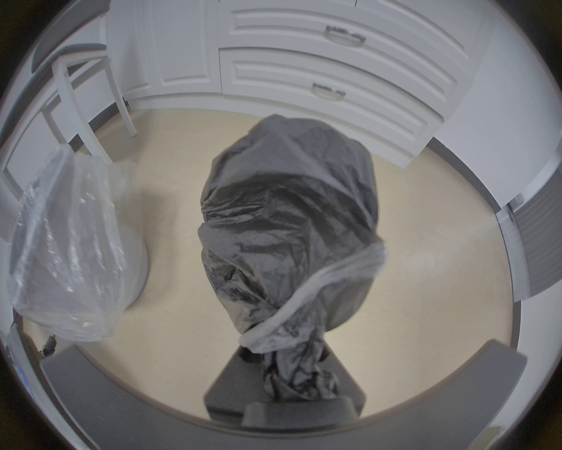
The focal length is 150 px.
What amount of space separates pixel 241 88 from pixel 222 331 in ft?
2.392

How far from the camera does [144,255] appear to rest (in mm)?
242

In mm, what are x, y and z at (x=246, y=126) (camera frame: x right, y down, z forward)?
(-128, -366, 492)

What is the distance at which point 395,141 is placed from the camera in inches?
16.71

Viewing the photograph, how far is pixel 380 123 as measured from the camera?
0.399m

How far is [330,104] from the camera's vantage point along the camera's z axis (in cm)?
41.2

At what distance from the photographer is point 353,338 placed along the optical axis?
0.232 metres

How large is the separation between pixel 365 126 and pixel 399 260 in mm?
448

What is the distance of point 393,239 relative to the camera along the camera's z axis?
1.130 ft

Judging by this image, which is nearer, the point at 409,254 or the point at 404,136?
the point at 409,254

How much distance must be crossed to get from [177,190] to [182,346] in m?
0.342

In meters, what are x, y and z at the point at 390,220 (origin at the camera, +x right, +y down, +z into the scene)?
(0.304, -0.013, 0.371)

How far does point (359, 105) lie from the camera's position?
1.243 feet

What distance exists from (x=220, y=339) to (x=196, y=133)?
60.9 cm

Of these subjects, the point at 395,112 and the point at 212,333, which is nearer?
the point at 212,333

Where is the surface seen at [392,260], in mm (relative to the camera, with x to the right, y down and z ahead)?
(271, 86, 315)

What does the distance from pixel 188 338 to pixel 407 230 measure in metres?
0.583

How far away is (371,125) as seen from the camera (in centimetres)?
41.9

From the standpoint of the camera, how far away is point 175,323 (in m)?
0.208

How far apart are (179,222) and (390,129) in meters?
0.693

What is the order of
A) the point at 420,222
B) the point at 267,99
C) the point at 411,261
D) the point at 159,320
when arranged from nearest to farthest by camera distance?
the point at 159,320 → the point at 411,261 → the point at 420,222 → the point at 267,99

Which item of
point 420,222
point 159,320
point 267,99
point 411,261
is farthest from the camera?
point 267,99

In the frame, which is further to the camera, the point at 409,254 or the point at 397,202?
the point at 397,202
